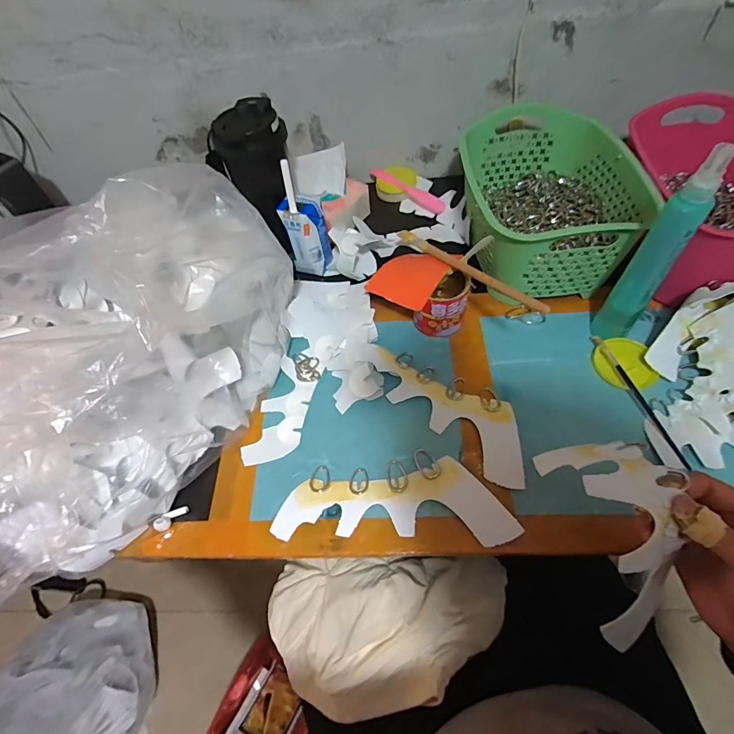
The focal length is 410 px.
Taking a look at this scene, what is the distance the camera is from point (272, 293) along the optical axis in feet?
1.513

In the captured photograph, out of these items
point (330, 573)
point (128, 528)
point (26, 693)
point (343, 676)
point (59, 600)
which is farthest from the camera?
point (59, 600)

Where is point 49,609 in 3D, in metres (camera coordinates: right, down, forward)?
(-0.820, 0.626, 1.048)

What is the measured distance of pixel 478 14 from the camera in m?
0.522

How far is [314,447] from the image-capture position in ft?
1.443

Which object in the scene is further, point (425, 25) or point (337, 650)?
point (425, 25)

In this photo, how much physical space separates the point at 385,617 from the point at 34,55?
85.6 cm

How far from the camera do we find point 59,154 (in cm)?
67.6

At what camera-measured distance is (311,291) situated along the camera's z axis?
0.568 m

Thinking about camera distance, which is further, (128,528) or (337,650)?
(337,650)

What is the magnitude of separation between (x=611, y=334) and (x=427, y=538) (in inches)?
13.02

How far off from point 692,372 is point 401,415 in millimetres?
322

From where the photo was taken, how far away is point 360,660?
428 millimetres

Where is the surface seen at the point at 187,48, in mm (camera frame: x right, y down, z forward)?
(-246, -435, 554)

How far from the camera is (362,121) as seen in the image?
0.634 meters

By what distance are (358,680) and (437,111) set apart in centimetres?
75.8

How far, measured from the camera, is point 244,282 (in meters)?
0.442

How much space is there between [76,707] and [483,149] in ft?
4.240

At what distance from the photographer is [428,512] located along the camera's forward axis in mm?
393

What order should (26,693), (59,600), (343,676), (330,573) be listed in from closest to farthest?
(343,676), (330,573), (26,693), (59,600)

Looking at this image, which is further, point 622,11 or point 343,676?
point 622,11

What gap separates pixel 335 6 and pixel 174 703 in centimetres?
135.5

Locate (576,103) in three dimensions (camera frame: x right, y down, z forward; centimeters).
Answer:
(31.7, -40.0, 61.5)
